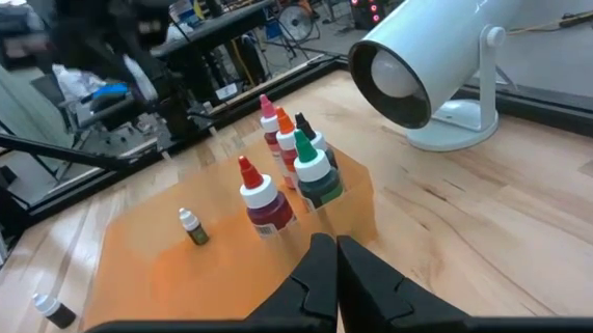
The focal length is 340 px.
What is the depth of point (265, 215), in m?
0.267
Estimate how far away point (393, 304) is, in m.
0.063
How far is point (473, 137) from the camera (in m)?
0.367
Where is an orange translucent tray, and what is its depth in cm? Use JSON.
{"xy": [166, 279], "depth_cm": 37.2}
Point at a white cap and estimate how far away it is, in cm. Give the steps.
Location: (312, 170)
Edges: (297, 173), (327, 160)
Size in pixels = √((327 − 297)² + (173 − 160)²) = 33 px
Physical size ≈ 2.6 cm
Distance = focal length × physical size / size in pixels = 340 × 2.6 / 33 = 26.8 cm
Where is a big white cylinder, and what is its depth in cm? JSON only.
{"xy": [429, 32], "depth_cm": 30.0}
